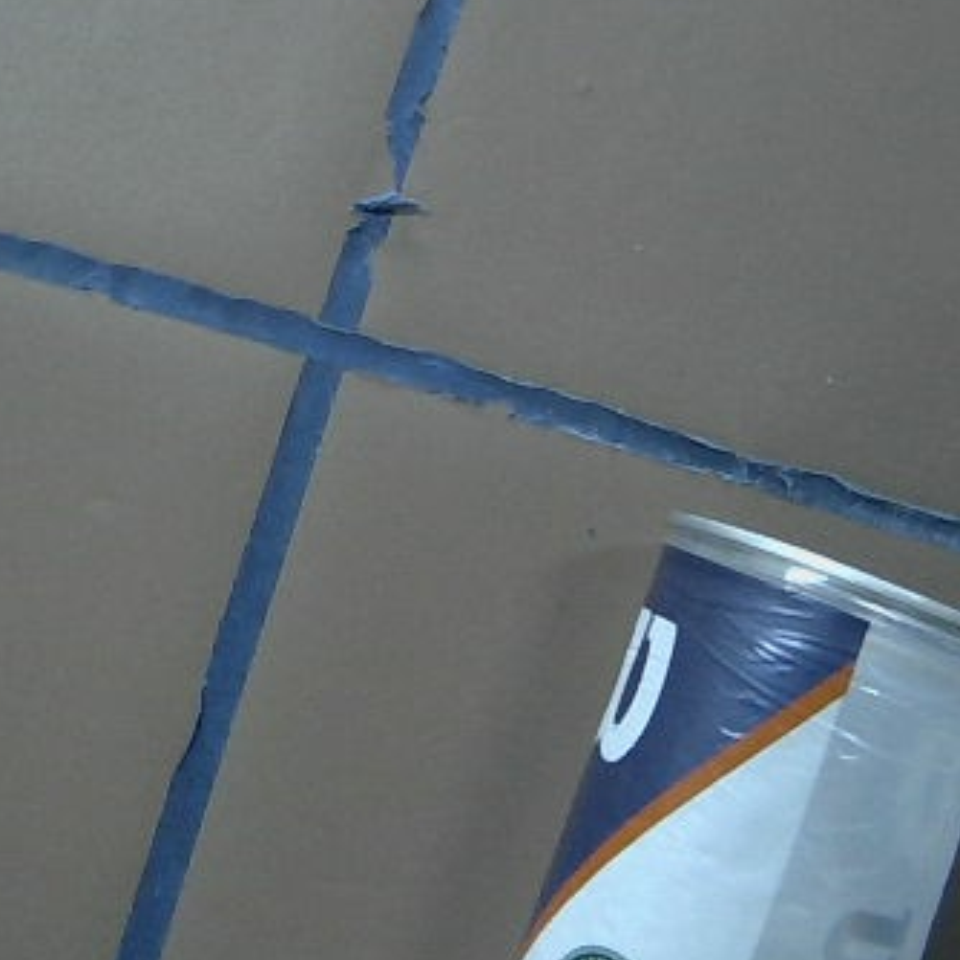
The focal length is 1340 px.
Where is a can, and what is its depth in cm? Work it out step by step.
Pixel: (737, 901)
Edges: (582, 781), (936, 908)
Size in the image = √((936 - 582)² + (908 - 781)²) = 376 px
Actual size ≈ 7.4 cm
Distance = focal length · actual size / size in the image = 1340 · 7.4 / 376 = 26.4 cm
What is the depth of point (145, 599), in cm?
32.6
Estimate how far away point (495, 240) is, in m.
0.332
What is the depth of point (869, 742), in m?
0.261
